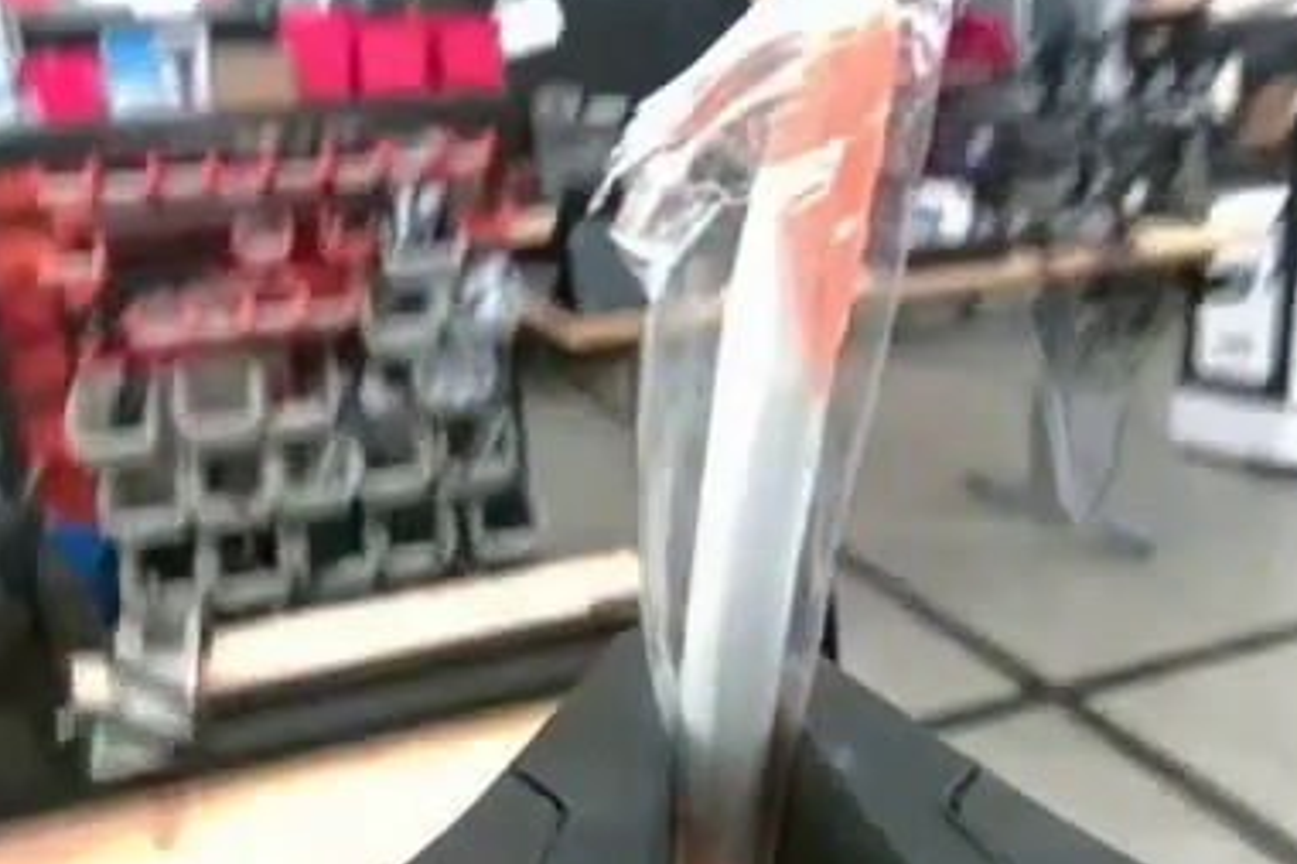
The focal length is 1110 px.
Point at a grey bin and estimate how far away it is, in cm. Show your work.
Location: (223, 377)
Edge pixels: (221, 353), (221, 449)
Size in pixels = 449 - 353 = 96 px
Real size ~ 18.6 cm
Distance = focal length * real size / size in pixels = 1110 * 18.6 / 96 = 215.1 cm
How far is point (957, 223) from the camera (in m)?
2.626
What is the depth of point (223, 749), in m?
0.566
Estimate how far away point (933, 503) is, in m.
3.246
